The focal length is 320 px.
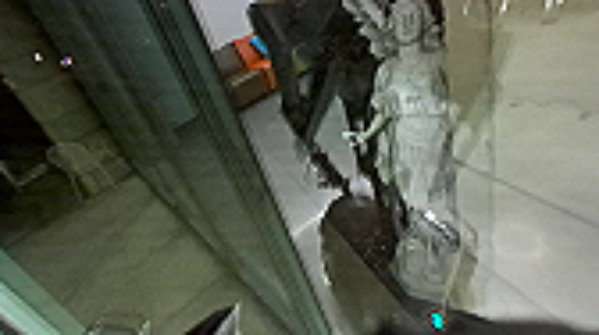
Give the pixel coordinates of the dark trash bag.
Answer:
(358, 240)

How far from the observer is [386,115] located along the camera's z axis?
39.12 inches

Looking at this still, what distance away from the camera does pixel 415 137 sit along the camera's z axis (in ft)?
3.208
